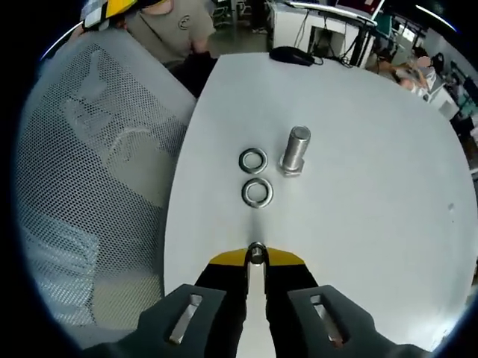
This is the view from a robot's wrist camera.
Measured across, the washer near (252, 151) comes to 0.035 metres.
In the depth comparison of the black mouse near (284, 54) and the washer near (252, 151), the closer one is the washer.
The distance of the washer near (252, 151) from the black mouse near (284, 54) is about 0.286 metres.
